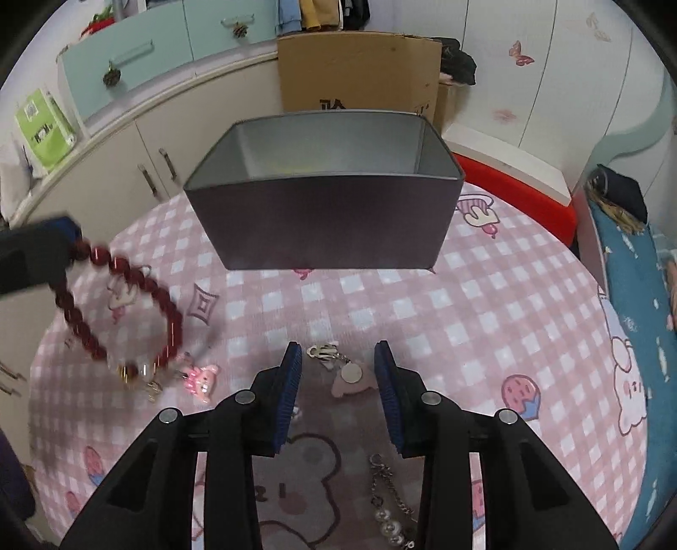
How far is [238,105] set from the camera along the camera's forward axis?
0.62m

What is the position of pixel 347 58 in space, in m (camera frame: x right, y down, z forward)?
(0.021, -0.605, 0.508)

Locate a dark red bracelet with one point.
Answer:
[122,313]

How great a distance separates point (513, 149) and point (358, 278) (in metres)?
1.32

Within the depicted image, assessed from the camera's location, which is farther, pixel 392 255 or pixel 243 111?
pixel 243 111

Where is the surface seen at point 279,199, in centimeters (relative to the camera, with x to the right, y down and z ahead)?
(-2.9, -4.0, 11.9)

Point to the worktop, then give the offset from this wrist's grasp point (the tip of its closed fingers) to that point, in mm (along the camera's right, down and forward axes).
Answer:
(486,321), offset (88, -13, 10)

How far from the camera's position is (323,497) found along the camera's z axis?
9.2 cm

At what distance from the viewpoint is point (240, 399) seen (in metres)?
0.07

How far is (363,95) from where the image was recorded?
0.59m

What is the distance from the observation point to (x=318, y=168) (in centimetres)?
20.2

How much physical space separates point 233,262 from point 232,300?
2.5cm

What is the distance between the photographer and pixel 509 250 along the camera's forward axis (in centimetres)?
16.9

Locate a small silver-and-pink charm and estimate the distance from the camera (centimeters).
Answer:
(342, 372), 12.6 centimeters

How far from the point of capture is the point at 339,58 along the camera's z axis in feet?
1.70

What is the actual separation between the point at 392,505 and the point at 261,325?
120 millimetres

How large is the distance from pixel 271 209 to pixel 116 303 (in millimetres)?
157

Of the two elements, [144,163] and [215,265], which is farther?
[144,163]

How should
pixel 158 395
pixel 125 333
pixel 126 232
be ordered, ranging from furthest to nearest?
pixel 126 232, pixel 125 333, pixel 158 395

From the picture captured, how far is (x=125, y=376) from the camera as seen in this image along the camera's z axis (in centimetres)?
8.3
